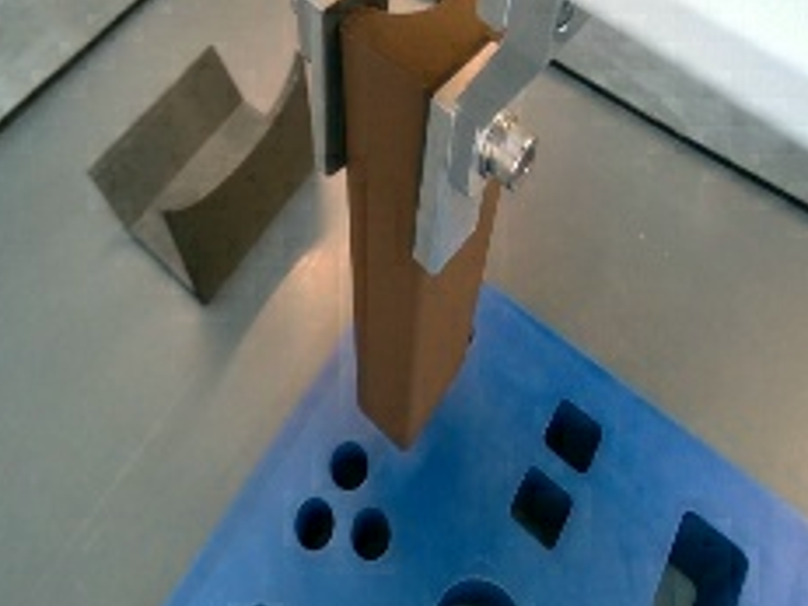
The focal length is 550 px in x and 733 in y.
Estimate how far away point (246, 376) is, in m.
0.343
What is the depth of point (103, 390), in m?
0.344
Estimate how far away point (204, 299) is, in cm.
36.2
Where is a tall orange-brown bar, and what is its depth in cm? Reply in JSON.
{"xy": [410, 327], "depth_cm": 18.3}
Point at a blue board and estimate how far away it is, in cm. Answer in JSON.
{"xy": [543, 495], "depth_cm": 26.9}
